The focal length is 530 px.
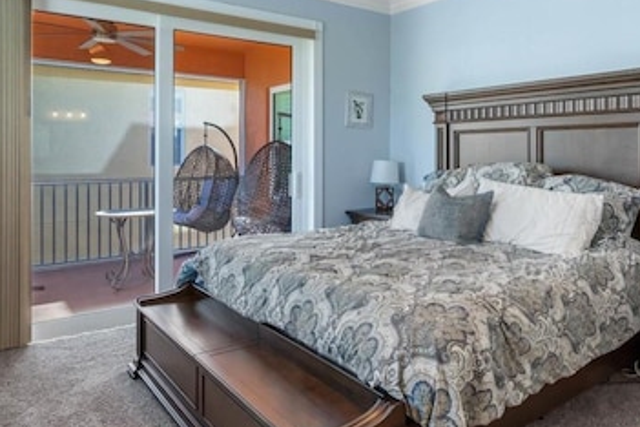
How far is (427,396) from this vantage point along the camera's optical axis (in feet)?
5.73

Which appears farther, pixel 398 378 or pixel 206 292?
pixel 206 292

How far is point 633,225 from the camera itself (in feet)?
9.99

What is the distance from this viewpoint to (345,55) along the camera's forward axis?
513 cm

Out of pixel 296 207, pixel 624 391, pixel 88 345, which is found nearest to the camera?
pixel 624 391

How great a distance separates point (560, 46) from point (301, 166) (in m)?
2.58

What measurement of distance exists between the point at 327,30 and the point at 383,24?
72 cm

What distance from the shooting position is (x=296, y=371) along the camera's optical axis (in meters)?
2.33

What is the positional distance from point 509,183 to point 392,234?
2.88ft

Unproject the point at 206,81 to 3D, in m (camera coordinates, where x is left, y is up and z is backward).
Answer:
(0.95, 1.16, -4.78)

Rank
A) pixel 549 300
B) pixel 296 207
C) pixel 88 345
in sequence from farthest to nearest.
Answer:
pixel 296 207 → pixel 88 345 → pixel 549 300

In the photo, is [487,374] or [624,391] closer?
[487,374]

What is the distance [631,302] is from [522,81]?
2.07 meters

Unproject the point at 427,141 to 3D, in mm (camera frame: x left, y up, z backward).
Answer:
(-1043, 694, -5001)

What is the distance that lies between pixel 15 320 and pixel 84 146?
50.2 inches

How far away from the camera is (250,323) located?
2.85 meters

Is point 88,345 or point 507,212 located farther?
point 88,345

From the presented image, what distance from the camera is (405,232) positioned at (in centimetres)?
364

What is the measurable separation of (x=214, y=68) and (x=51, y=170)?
4.83ft

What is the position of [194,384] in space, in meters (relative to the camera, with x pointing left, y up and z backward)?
(0.53, -0.75, -2.63)

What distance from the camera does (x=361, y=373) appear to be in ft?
6.40

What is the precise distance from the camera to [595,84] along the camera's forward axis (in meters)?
3.33

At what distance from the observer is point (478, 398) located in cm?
186
